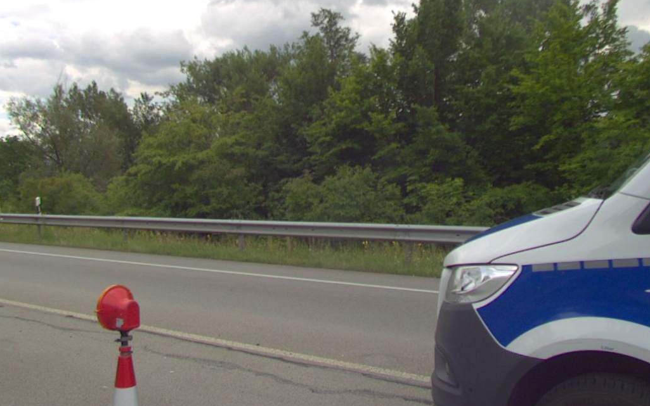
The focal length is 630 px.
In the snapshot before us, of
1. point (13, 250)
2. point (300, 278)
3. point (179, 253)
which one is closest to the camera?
point (300, 278)

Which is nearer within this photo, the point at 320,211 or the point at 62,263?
the point at 62,263

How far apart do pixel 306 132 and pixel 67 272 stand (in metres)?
11.1

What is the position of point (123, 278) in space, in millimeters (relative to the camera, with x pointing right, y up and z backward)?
(-3436, -1250, -10554)

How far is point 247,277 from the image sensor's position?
10379mm

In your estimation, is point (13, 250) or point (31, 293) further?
point (13, 250)

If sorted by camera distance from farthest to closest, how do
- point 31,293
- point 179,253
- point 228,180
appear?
point 228,180 > point 179,253 > point 31,293

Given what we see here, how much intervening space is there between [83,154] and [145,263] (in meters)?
39.7

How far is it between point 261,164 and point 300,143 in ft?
6.62

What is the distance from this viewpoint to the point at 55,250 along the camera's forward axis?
15.6m

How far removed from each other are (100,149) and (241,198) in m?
34.1

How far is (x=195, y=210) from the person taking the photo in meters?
19.7

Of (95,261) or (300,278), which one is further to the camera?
(95,261)

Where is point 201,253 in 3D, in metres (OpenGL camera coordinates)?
(-2.75, -1.08, -13.89)

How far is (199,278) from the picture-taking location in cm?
1054

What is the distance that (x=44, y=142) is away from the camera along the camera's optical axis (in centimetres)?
4906

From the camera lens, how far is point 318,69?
21.6 meters

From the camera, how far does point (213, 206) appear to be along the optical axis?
18817 mm

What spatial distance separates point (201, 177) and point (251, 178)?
4.15 metres

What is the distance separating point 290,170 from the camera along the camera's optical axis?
20805 mm

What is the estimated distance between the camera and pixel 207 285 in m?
9.76

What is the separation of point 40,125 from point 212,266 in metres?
41.6

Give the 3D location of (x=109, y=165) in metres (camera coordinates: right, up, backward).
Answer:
(-18.66, 3.14, -53.30)
